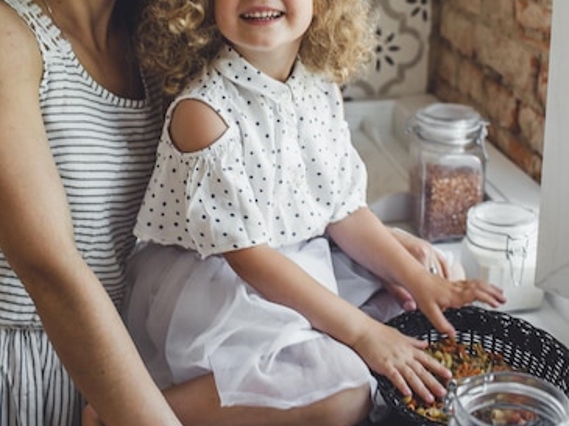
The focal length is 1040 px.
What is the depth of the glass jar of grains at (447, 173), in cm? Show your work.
Endpoints: (448, 102), (446, 242)
Actual size ≈ 21.9 cm
Size in pixels = sqrt((448 - 446)^2 + (242 - 102)^2) = 140 px
Depth = focal length * actual size / size in pixels = 1040 * 21.9 / 140 = 162.7 cm
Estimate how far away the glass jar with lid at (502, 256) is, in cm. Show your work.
Endpoints: (503, 200), (503, 311)
Actual size ≈ 15.3 cm
Size in pixels = 311 - 200 = 111 px
Depth = focal length * actual size / size in pixels = 1040 * 15.3 / 111 = 143.4 cm
